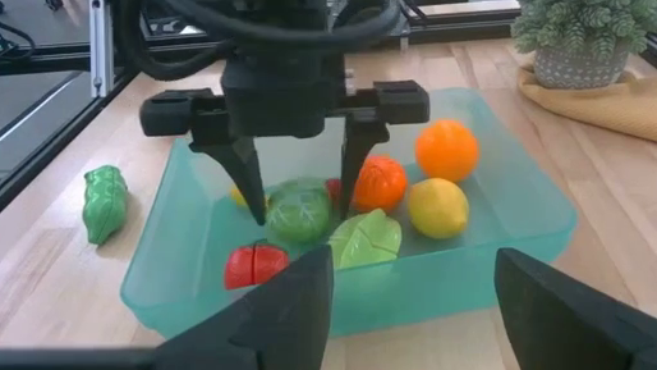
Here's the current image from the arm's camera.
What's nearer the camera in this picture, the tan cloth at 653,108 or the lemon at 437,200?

The lemon

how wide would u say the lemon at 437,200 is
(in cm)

4.3 cm

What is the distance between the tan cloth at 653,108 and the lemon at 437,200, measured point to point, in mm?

264 mm

